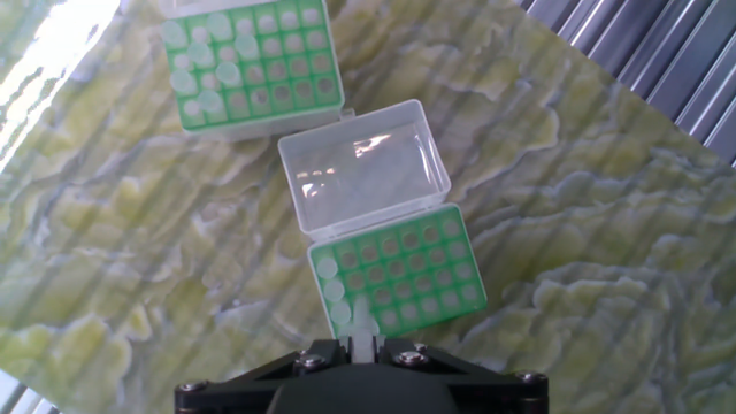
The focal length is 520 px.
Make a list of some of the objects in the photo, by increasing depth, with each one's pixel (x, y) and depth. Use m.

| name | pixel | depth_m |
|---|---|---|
| green pipette tip box | [262, 69] | 0.388 |
| green pipette tip box | [388, 254] | 0.401 |

